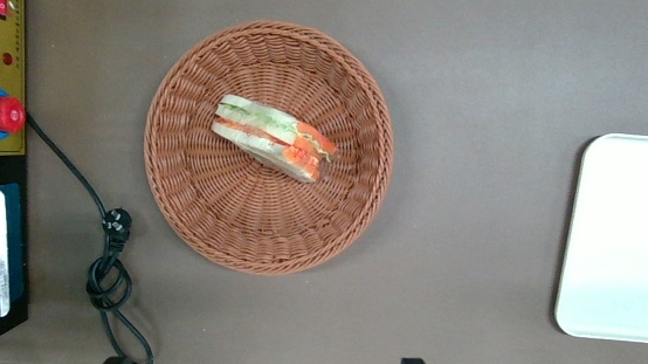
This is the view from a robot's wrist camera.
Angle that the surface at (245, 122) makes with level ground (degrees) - 50 deg
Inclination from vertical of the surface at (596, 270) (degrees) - 90 deg
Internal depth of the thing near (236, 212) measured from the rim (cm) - 4.4 centimetres
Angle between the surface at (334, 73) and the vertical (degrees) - 32 deg
